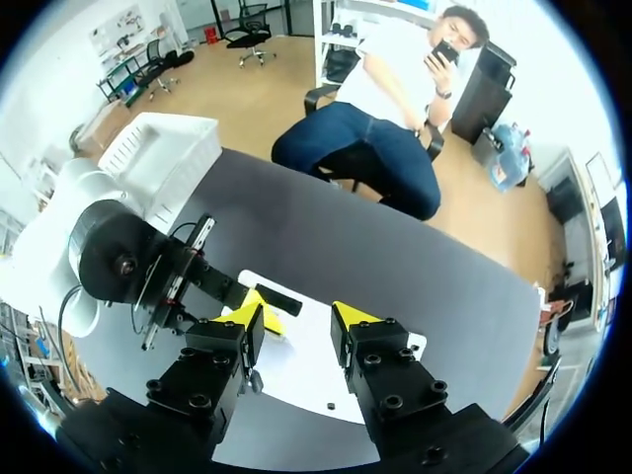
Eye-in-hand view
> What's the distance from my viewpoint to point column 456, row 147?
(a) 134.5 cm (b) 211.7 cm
a
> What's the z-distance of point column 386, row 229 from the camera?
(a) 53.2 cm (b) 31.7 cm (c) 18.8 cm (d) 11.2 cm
b
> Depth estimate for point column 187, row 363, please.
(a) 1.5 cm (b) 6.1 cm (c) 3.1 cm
b
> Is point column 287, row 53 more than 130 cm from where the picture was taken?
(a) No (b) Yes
b
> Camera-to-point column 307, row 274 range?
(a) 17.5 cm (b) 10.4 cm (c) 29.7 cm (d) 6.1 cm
c
